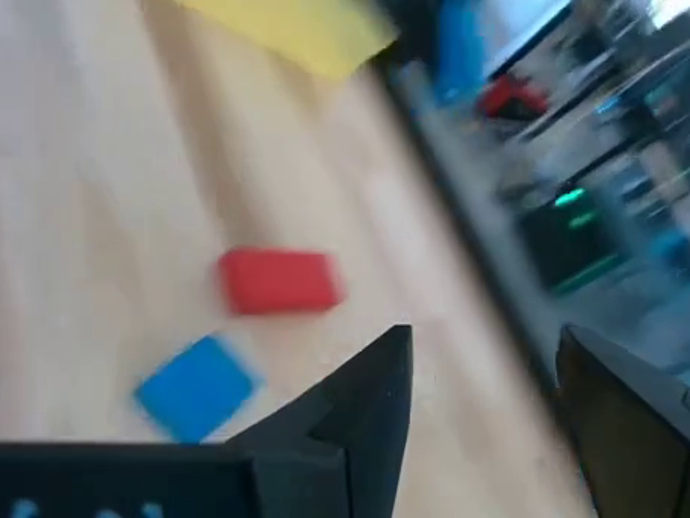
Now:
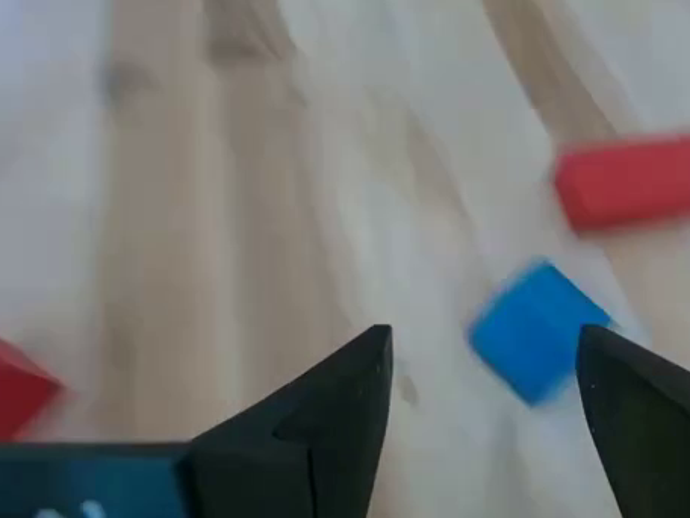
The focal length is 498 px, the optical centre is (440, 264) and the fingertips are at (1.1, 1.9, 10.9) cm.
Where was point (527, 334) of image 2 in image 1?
[191, 391]
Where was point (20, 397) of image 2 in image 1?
out of view
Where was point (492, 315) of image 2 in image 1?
[158, 376]
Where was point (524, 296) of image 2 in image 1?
[189, 361]
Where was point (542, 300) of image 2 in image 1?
[207, 364]
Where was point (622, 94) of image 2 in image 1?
[273, 213]
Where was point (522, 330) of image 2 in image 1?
[187, 387]
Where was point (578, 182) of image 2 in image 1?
[242, 275]
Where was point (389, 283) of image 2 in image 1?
[51, 334]
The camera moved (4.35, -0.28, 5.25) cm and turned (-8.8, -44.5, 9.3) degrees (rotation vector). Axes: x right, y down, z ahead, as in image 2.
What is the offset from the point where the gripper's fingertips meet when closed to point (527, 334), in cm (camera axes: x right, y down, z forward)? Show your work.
Same point in image 1: (191, 391)
Lens distortion: small
With the camera's turn undone = (191, 391) rotated by (8.8, 44.5, -9.3) degrees = (617, 309)
Disparity in x = 617 - 527 = 90 px
Pixels from centre = 617 - 440 = 177 px
Depth = (focal length * move right - pixels from centre * move ahead) / disparity = (498 * 4.35 - 177 * 5.25) / 90 = (2166.3 - 929.25) / 90 = 1237.05 / 90 = 13.7 cm
Right of the camera = (x - centre x) * depth / focal length = (527 - 440) * 13.7 / 498 = 2.4 cm
Down from the camera = (y - centre y) * depth / focal length = (334 - 264) * 13.7 / 498 = 1.9 cm
From the fingertips = (right, down, depth) - fingertips = (2.4, 1.9, 13.7) - (1.1, 1.9, 10.9) = (1.3, 0.0, 2.8) cm
Is that point where the fingertips would close? no
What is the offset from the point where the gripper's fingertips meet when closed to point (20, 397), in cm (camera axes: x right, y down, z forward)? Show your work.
Same point in image 1: out of view, so can't triangulate
Depth ~ 13.7 cm
Right of the camera ~ -11.7 cm
Down from the camera ~ 3.7 cm
From the fingertips = (right, down, depth) - fingertips = (-11.7, 3.7, 13.7) - (1.1, 1.9, 10.9) = (-12.8, 1.8, 2.8) cm
Is that point where the fingertips would close? no
